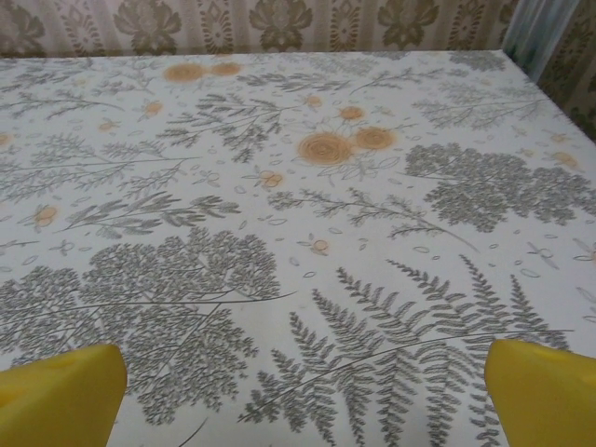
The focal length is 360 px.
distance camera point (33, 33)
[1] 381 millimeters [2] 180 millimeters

[1] 381 millimeters

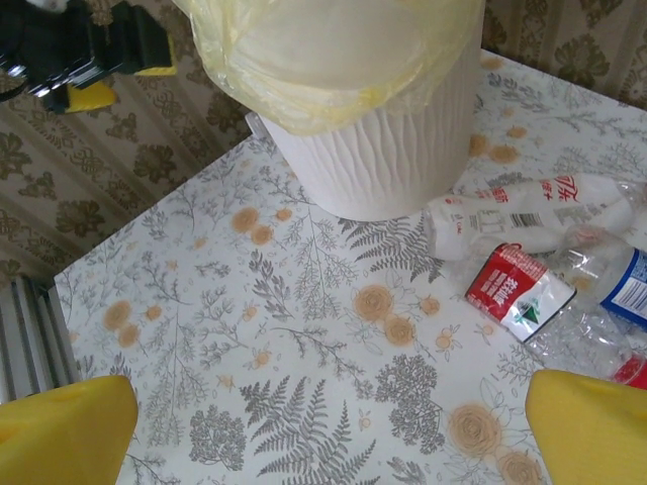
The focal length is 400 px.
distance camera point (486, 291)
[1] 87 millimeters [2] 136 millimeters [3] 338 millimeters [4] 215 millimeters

[3] 338 millimeters

